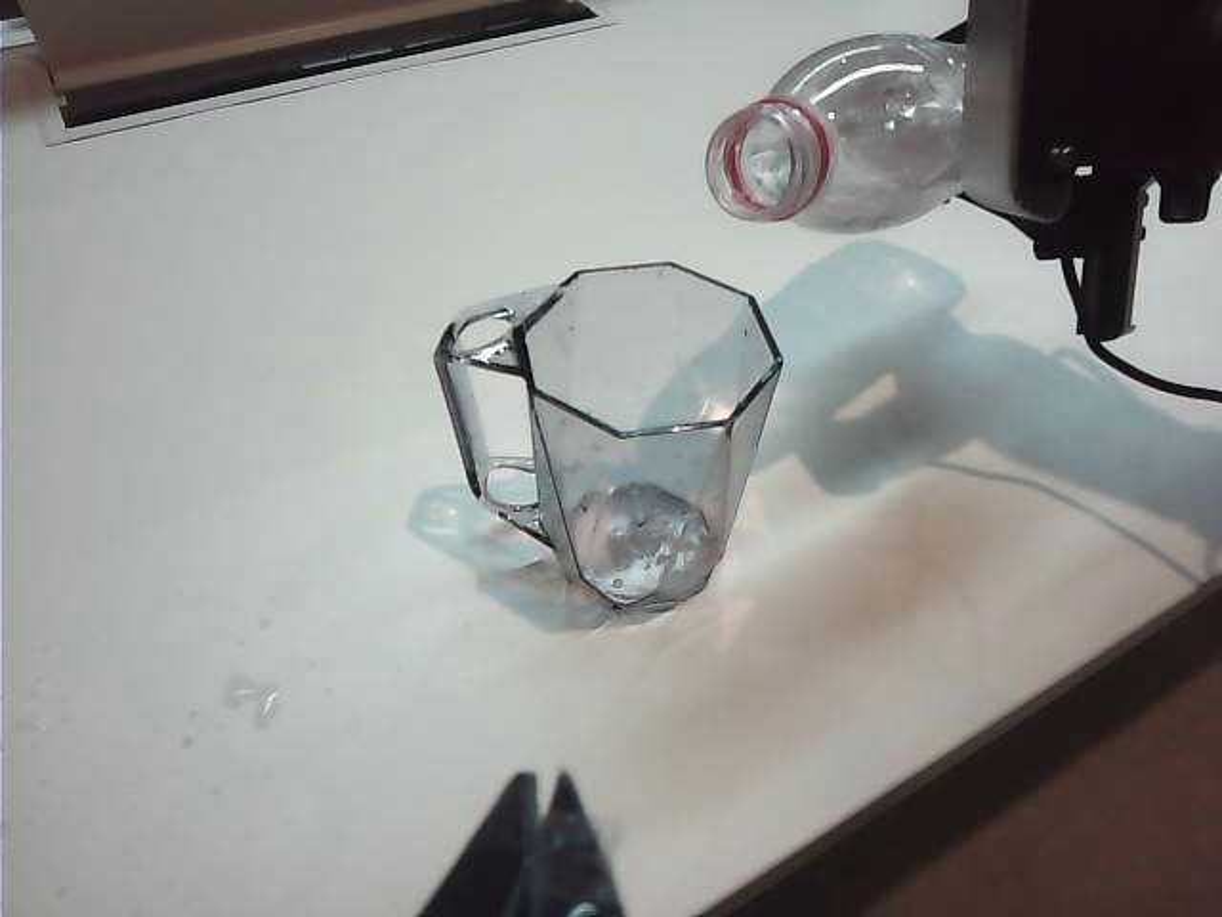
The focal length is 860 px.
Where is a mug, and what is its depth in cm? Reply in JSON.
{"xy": [638, 432], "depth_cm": 24.3}
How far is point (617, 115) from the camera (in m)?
0.559
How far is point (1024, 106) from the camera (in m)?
0.242
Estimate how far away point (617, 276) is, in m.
0.279
